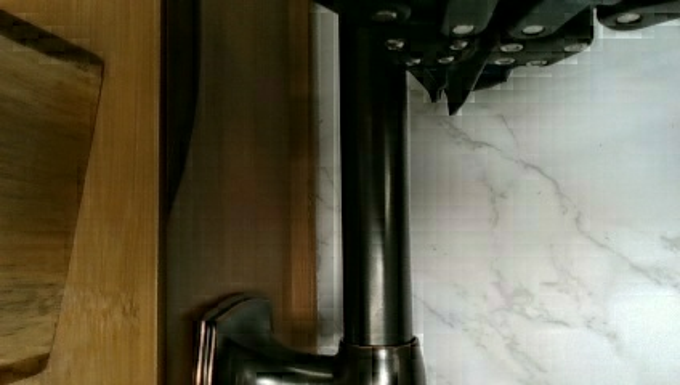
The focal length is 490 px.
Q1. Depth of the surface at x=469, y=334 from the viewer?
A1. 24.0 cm

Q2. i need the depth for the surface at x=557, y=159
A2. 23.4 cm

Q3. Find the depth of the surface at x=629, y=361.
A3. 22.1 cm

